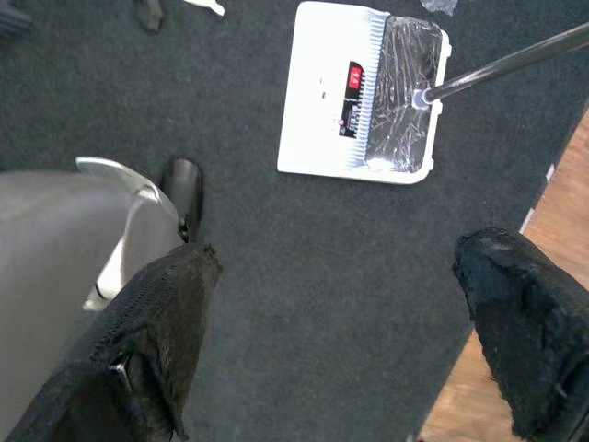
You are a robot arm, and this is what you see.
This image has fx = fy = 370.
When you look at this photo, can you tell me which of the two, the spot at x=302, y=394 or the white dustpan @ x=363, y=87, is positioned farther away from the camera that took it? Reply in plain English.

Checking the spot at x=302, y=394 against the white dustpan @ x=363, y=87, the farther from the camera turns out to be the spot at x=302, y=394.

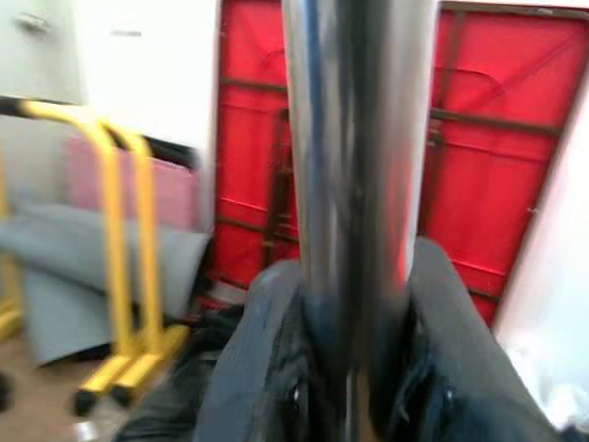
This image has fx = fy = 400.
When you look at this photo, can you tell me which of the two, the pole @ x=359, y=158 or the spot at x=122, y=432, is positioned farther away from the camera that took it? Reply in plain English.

Checking the pole @ x=359, y=158 against the spot at x=122, y=432, the farther from the camera turns out to be the spot at x=122, y=432.

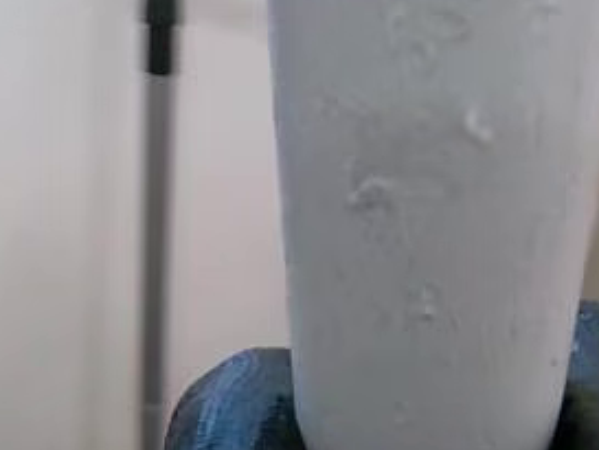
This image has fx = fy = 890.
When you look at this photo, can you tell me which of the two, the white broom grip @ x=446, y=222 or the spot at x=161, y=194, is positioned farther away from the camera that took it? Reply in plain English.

Checking the white broom grip @ x=446, y=222 against the spot at x=161, y=194, the farther from the camera turns out to be the spot at x=161, y=194.

